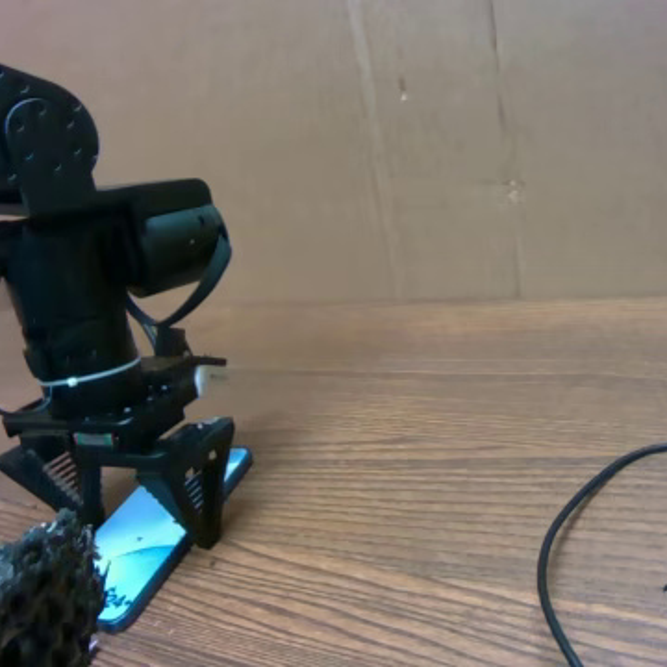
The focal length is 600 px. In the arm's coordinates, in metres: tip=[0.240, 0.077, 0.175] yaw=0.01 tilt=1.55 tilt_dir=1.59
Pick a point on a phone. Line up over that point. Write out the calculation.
Phone: pixel (141, 540)
Going straight down, the gripper lands: below the image
Error right in the image ≈ -0.196 m
Error up in the image ≈ 0.206 m
Image right, in the arm's axes = (cos(yaw), sin(yaw)) = (cos(0.01), sin(0.01)) = (1.000, 0.010)
Image up, in the arm's axes = (-sin(yaw), cos(yaw)) = (-0.010, 1.000)
Move = error right × image right + error up × image up = -0.196 × (1.000, 0.010) + 0.206 × (-0.010, 1.000) = (-0.198, 0.204) m
New position = tip + move = (0.240, 0.077) + (-0.198, 0.204) = (0.042, 0.281) m
Distance to move = √((-0.198)² + 0.204²) = 0.284 m
Already lined up (within 0.02 m)? 0.284 ≥ 0.02, so no
